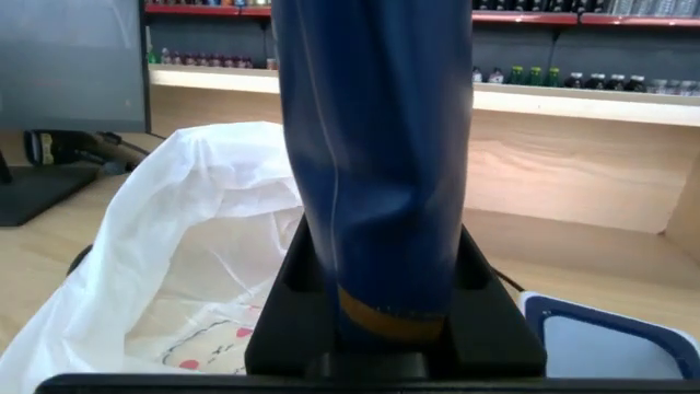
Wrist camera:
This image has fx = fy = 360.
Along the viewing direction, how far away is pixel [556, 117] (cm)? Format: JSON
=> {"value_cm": 45.6}
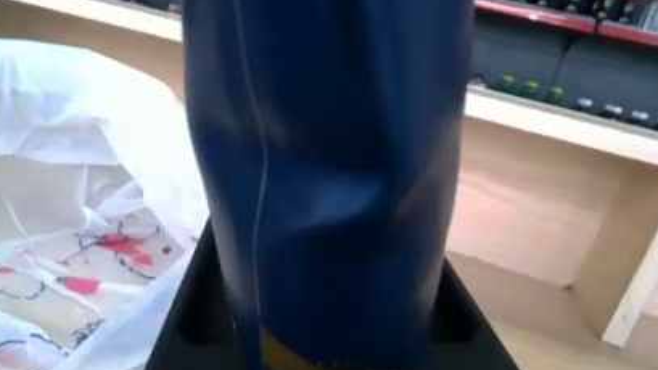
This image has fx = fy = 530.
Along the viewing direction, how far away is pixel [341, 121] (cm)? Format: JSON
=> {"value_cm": 5.0}
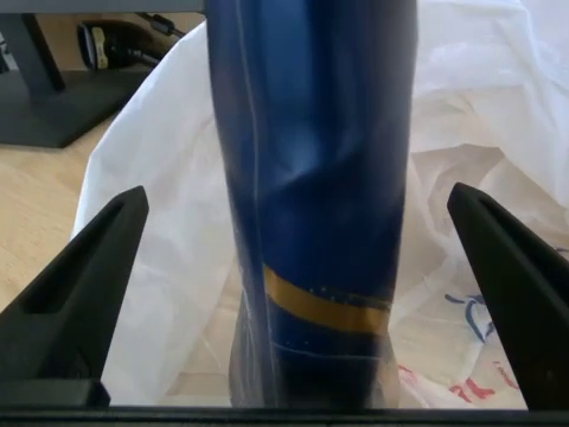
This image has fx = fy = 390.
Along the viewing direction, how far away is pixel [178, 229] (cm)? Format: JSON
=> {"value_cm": 14.9}
